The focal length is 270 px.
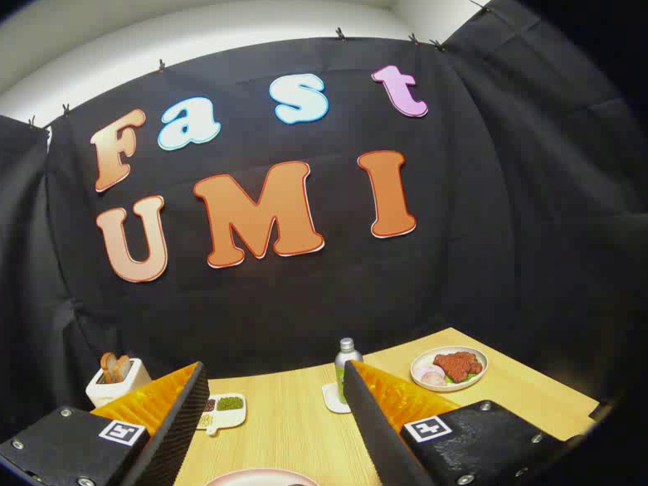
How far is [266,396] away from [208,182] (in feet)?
2.36

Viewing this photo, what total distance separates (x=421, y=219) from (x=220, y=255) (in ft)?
2.12

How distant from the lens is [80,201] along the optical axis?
70.6 centimetres

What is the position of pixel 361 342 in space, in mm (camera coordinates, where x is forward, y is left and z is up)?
(823, -132, -366)

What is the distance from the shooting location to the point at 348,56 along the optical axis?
83.2 cm

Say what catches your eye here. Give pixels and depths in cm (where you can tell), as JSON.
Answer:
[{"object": "light wooden table", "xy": [285, 434], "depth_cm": 41.7}, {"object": "small clear bottle", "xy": [346, 362]}]

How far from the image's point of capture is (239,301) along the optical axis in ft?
2.54

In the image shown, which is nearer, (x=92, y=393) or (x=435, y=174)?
(x=92, y=393)

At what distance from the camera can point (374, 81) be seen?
2.756 ft

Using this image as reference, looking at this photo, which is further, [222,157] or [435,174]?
[435,174]

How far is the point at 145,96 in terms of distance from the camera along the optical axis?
0.74 metres

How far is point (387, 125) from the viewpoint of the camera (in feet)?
2.76

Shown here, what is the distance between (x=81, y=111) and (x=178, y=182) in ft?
2.43

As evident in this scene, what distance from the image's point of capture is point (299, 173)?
790mm

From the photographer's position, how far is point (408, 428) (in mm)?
65

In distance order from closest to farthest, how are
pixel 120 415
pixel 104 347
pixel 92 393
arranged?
pixel 120 415
pixel 92 393
pixel 104 347

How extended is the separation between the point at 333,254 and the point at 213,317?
1.422 ft

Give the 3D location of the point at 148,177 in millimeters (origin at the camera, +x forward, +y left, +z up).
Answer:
(742, 566, 260)
